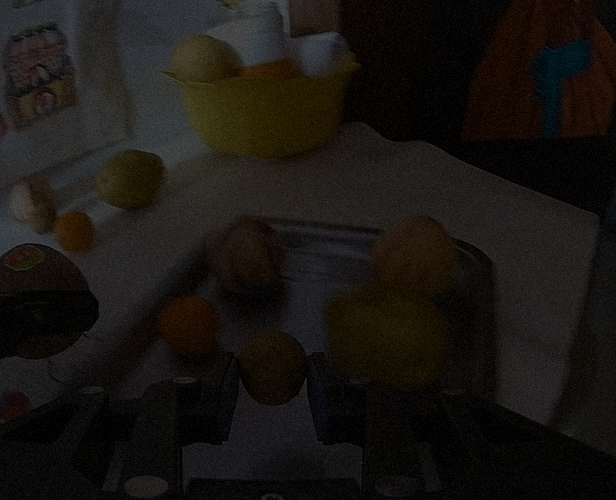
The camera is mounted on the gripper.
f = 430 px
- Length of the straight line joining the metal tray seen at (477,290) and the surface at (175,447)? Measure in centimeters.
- 21.0 cm.
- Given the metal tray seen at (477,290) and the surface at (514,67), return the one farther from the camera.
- The surface at (514,67).
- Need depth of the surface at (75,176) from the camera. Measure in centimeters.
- 42.0 cm.
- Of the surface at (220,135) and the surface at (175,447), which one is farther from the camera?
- The surface at (220,135).
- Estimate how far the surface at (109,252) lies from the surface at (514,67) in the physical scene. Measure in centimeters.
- 79.1 cm.
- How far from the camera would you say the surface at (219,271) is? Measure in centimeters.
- 25.5 cm.
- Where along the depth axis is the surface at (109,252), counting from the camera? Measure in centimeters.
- 30.9 cm.
